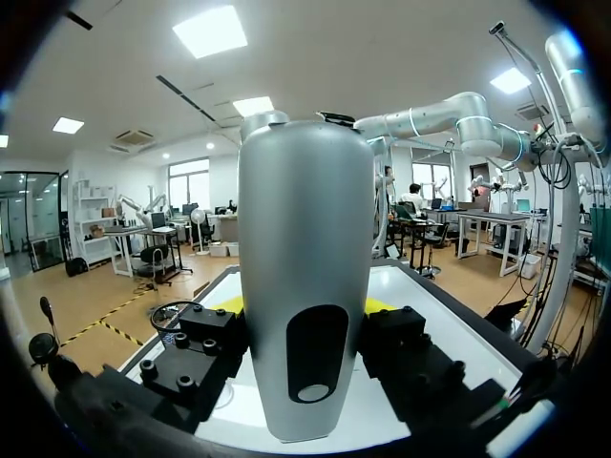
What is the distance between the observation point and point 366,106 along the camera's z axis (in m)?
3.037

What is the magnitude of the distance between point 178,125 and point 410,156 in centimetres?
570.0

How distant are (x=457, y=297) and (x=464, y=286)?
312 millimetres

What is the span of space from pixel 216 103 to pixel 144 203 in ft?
12.841

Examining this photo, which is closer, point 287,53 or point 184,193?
point 287,53

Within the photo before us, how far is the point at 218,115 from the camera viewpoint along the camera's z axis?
3.002 meters

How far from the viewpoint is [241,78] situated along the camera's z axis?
2.015 meters

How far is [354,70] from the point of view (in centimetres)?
196.5

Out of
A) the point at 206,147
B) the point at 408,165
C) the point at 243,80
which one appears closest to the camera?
the point at 243,80

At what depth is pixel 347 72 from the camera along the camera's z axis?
203.9cm

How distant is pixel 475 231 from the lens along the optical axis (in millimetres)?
4044

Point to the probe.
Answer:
(305, 277)

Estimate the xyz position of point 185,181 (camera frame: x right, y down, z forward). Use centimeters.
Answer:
(-359.3, -123.9, 522.6)

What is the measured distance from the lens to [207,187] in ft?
17.296

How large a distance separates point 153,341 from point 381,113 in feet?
13.714

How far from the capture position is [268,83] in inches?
88.06

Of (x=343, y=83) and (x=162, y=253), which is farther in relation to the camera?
(x=343, y=83)

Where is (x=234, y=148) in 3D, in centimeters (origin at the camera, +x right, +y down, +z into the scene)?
(-186.1, -196.1, 482.6)
